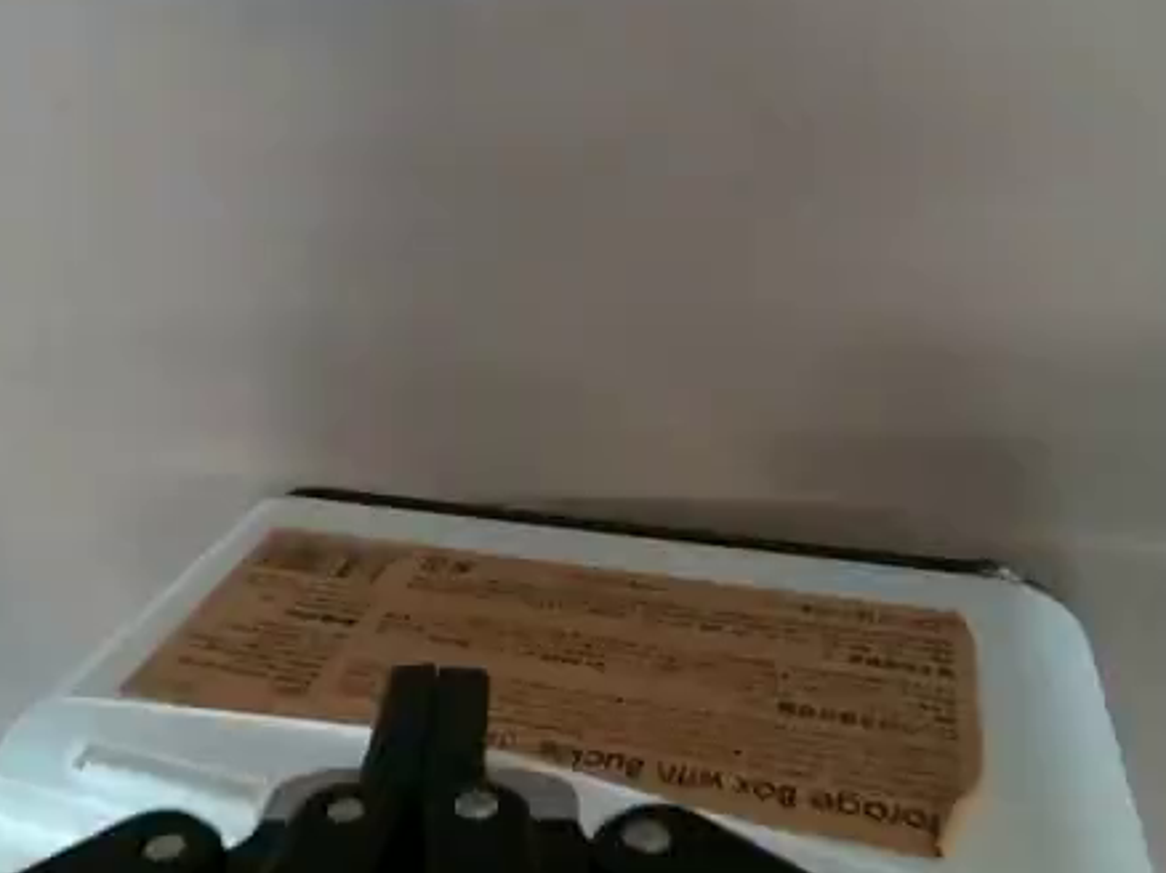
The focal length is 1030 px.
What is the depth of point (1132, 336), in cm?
18.5
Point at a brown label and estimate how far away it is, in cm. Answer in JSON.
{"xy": [791, 711], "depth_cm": 17.9}
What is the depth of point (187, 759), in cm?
17.5
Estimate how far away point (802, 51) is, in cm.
18.3
